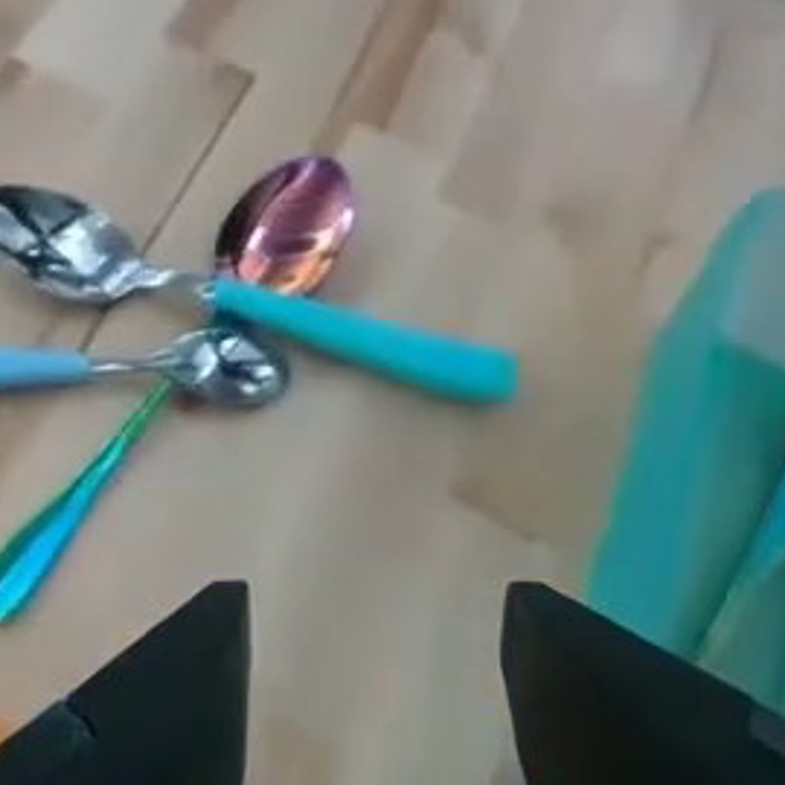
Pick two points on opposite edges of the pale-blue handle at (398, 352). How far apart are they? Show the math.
Physical size ≈ 11.0 cm
Edge pixels: (212, 304), (516, 384)
Apparent size = √((516 - 212)² + (384 - 304)²) = 314 px
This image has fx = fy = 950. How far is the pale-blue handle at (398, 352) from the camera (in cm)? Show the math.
Distance from the camera = focal length · physical size / apparent size = 950 · 11.0 / 314 = 33.3 cm
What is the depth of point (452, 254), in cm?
36.5
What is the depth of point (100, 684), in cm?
7.8
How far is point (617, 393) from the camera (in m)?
0.352
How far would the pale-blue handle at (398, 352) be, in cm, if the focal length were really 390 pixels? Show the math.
Distance from the camera = focal length · physical size / apparent size = 390 · 11.0 / 314 = 13.7 cm
